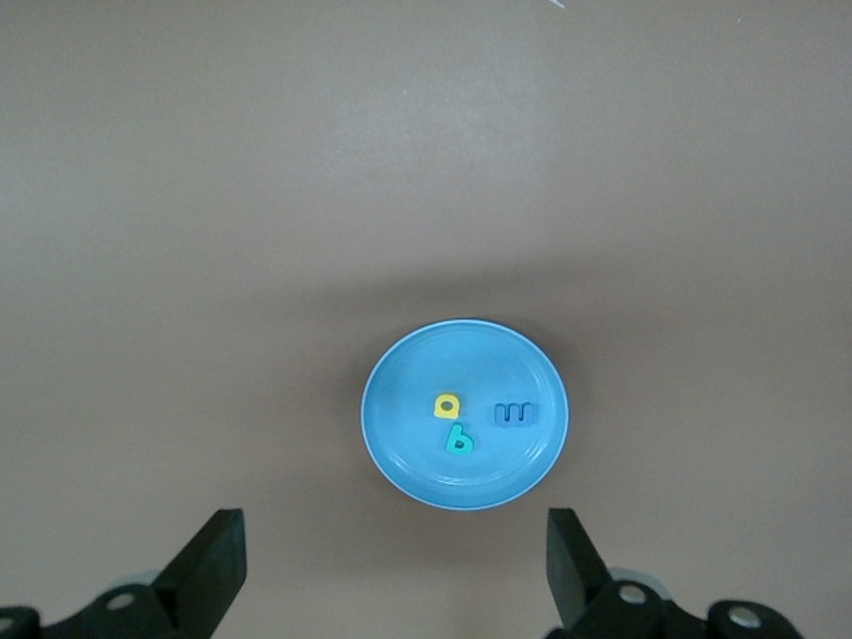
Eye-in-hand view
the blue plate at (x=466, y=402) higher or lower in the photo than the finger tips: Higher.
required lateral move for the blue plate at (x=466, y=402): Right.
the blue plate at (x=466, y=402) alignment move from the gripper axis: Right by 4.6 centimeters / down by 4.4 centimeters.
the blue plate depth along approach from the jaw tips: 34.1 centimeters.
